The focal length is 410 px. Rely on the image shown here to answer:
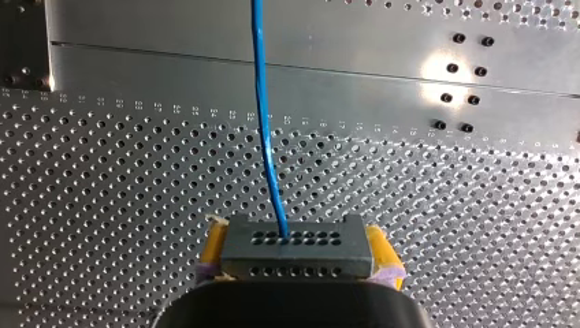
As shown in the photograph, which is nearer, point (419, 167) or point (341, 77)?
point (341, 77)

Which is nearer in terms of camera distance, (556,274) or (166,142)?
(166,142)

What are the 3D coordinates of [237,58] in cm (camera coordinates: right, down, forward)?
(-5.6, -12.2, 42.8)

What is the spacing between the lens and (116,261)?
0.499 meters

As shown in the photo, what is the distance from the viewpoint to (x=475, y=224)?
1.604ft

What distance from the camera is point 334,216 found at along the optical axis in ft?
1.592

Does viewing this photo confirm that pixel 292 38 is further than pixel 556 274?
No

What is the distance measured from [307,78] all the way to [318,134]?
6.2 cm

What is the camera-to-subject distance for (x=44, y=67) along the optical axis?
0.425 metres

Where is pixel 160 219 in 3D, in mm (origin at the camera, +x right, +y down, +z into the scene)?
(-153, 51, 483)

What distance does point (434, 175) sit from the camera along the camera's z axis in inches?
18.49

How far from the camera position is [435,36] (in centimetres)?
42.3

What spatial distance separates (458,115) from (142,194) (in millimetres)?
364

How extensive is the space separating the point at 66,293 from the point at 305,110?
371 millimetres

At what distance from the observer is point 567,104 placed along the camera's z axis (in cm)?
44.5

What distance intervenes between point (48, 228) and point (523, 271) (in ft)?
1.882

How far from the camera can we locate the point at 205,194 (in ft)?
1.556
